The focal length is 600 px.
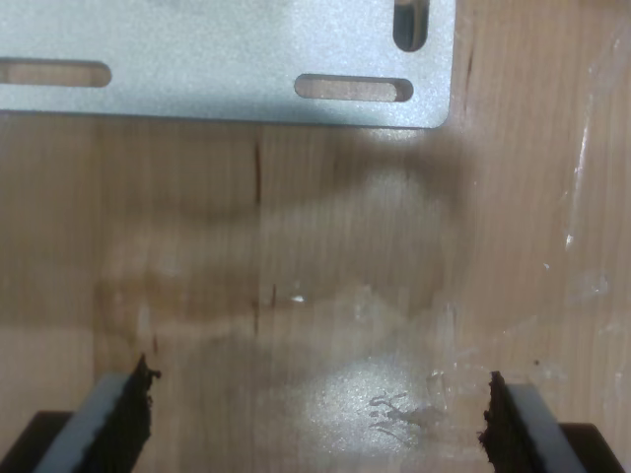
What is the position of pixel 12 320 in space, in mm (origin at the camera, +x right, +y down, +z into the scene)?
(-89, 25, 173)

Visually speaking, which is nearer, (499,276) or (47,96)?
(47,96)

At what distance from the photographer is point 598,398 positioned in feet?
0.66

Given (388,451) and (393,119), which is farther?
(388,451)

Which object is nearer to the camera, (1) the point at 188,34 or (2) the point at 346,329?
(1) the point at 188,34

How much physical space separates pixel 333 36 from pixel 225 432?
122mm

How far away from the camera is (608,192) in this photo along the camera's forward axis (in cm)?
18.8

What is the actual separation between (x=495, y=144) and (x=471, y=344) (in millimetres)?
63

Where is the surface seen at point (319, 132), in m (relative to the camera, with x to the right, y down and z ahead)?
(-0.001, -0.029, 0.173)

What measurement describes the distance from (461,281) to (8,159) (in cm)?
13.5

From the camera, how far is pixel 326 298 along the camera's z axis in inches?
7.21

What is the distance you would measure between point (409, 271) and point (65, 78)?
111 mm

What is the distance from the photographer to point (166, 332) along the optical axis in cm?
17.9

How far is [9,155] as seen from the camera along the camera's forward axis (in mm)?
164

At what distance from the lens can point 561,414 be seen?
20.0 centimetres

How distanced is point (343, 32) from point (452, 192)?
0.186 feet

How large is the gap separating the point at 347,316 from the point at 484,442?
2.50 inches

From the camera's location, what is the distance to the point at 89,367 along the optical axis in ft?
0.58

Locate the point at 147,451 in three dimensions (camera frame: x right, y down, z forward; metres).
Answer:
(-0.053, 0.066, 0.184)

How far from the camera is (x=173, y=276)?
0.578ft

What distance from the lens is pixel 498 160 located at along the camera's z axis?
181mm
